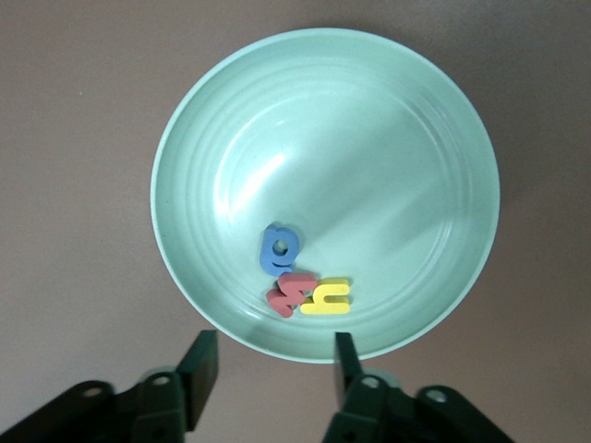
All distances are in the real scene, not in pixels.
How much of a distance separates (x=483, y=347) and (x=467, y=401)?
176 mm

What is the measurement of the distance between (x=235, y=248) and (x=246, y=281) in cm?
2.4

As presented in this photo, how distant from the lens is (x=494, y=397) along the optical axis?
26.9 cm

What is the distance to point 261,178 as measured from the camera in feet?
0.732

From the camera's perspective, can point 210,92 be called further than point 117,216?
No

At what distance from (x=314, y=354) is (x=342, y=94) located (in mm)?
166

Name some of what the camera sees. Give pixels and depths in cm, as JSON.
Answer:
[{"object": "pale green plate", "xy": [369, 138], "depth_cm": 21.1}]

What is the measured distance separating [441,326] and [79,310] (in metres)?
0.269

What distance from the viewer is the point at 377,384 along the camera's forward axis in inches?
4.49

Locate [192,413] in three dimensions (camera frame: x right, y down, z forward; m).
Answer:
(-0.036, 0.065, 0.122)

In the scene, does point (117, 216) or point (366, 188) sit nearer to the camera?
point (366, 188)

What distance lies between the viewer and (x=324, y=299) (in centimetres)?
24.2

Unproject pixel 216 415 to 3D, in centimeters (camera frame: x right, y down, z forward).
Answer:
(-6.8, 15.7, 29.4)

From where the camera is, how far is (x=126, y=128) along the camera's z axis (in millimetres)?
225

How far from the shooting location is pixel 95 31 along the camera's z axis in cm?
20.8

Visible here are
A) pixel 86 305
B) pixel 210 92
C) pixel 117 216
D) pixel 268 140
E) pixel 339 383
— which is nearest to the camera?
pixel 339 383

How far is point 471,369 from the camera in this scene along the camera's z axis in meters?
0.263

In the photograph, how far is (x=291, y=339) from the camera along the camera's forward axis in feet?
0.803
